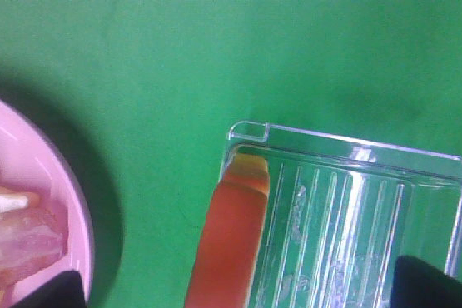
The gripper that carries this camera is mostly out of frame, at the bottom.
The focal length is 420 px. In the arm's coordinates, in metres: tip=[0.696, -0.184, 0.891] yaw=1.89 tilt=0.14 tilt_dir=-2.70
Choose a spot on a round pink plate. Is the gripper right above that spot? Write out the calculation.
Round pink plate: at (8, 154)
Going straight down, the gripper lands at: (231, 269)
Error right in the image ≈ -0.136 m
Error up in the image ≈ 0.015 m
Image right, in the arm's axes = (cos(yaw), sin(yaw)) = (cos(1.89), sin(1.89)) = (-0.314, 0.949)
Image up, in the arm's axes = (-sin(yaw), cos(yaw)) = (-0.949, -0.314)
Move = error right × image right + error up × image up = -0.136 × (-0.314, 0.949) + 0.015 × (-0.949, -0.314) = (0.028, -0.134) m
Target = tip + move = (0.696, -0.184) + (0.028, -0.134) = (0.724, -0.318) m
Distance to move = √(0.028² + (-0.134)²) = 0.137 m
Lined up (within 0.02 m)? 0.137 ≥ 0.02, so no
